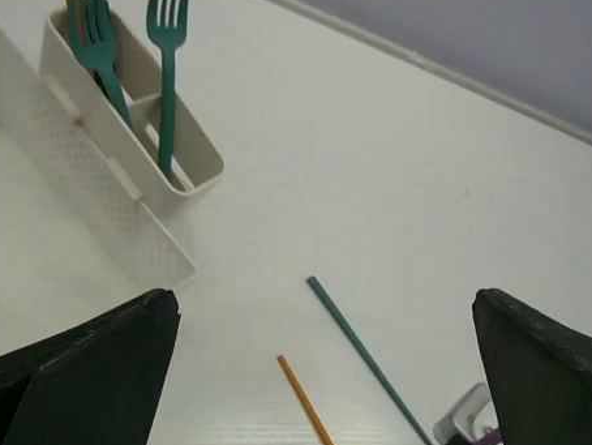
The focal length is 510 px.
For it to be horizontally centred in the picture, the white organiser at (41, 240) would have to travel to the right.
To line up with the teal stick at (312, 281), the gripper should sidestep left.
